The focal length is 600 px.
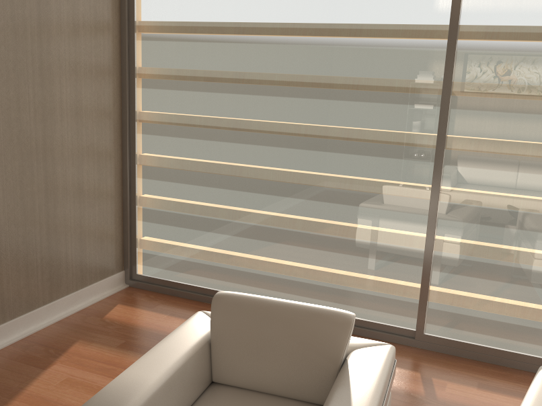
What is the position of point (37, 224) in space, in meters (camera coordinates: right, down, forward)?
(-1.42, 0.13, 3.64)

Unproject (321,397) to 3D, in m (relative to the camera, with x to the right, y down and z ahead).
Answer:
(0.19, 0.74, 2.24)

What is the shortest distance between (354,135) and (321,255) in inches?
31.8

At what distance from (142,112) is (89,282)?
4.09 feet

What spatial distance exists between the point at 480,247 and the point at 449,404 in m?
0.92

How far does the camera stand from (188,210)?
13.8 feet

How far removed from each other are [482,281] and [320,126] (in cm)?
134

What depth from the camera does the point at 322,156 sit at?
12.3ft

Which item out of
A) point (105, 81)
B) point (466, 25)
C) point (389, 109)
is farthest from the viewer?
point (105, 81)

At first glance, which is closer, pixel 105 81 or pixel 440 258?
pixel 440 258

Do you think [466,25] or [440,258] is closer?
[466,25]

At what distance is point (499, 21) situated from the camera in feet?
10.5

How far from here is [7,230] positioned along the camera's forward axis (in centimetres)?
343

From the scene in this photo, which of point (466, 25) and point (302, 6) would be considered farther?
point (302, 6)

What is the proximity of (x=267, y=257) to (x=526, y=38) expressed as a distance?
2.03 meters

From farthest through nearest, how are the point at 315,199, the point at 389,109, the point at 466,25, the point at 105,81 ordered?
the point at 105,81 → the point at 315,199 → the point at 389,109 → the point at 466,25

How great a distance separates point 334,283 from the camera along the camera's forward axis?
12.7 ft

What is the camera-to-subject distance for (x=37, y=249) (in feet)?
12.0

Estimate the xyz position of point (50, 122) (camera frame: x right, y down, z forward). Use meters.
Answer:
(-1.34, -0.49, 3.64)

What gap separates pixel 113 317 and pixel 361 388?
2339 millimetres

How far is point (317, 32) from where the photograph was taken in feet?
11.9

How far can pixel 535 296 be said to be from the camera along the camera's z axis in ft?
11.0

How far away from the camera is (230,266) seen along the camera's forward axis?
4155mm
